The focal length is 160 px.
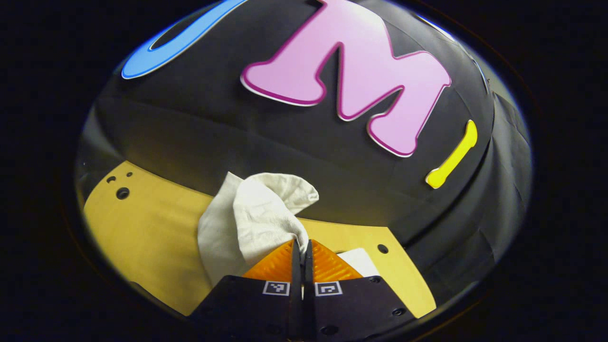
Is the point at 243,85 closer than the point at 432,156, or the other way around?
the point at 243,85

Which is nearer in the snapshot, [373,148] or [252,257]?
[252,257]

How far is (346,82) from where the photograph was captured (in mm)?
178

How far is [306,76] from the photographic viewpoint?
0.554ft

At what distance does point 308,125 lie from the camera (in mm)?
227

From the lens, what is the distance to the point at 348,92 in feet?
0.622

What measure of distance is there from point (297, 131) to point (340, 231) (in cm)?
38.9

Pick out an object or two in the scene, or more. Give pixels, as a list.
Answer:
- trousers (251, 220)
- table (142, 232)

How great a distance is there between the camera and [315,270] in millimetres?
83

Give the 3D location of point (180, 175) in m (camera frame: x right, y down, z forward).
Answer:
(-0.301, 0.003, 0.282)

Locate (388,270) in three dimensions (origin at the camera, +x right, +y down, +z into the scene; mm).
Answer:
(266, 342, 332)

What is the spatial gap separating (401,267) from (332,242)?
0.299 m

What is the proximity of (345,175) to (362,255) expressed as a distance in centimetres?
28.2

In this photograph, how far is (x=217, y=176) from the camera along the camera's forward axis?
0.290m

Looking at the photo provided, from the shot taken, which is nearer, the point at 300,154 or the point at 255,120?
the point at 255,120

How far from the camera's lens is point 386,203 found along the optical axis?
40.4 cm

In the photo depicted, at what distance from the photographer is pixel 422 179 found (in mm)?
350

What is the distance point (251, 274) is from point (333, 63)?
0.909 feet
